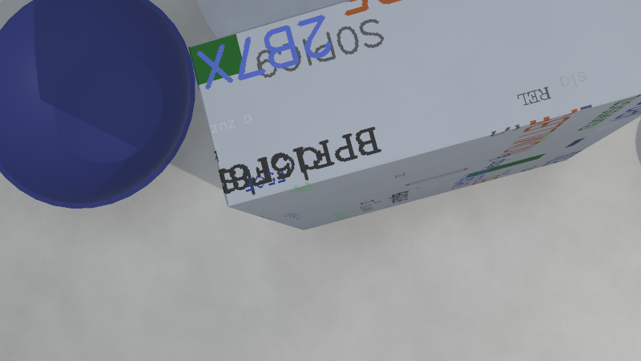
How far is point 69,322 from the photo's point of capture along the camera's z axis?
0.469 m

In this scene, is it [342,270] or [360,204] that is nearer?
[360,204]

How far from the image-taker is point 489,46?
249mm

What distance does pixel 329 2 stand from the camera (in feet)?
1.539

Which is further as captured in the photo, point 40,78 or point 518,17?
point 40,78

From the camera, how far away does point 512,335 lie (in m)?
0.441

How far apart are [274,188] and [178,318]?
0.237 meters

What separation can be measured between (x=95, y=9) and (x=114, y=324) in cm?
19.6

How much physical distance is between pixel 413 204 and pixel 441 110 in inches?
8.26

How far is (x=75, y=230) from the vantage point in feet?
1.558

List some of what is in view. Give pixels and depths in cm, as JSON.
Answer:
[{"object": "box", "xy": [426, 91], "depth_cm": 25.0}, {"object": "bowl", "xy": [85, 95], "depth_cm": 47.9}]

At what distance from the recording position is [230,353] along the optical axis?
45.7cm

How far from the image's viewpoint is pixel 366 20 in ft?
0.836

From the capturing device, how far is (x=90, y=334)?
46.7 cm

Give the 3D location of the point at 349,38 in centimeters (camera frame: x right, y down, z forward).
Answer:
(1.0, -4.8, 25.5)

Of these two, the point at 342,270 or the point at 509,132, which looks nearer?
the point at 509,132

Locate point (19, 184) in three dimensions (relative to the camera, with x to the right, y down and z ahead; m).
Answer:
(-0.177, 0.002, 0.437)

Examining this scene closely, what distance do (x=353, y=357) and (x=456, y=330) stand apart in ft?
0.207
